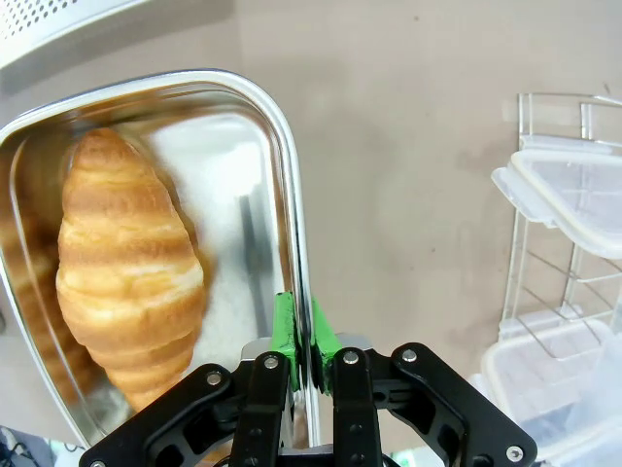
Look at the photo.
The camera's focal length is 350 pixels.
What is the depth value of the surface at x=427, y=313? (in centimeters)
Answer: 33.1 centimeters
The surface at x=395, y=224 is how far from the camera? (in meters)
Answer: 0.305 meters
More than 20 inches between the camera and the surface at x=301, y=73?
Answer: No
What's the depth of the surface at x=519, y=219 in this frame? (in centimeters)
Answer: 30.6 centimeters
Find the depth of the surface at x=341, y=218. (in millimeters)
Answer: 302 millimeters
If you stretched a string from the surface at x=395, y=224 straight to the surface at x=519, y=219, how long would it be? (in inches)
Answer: 5.1 inches
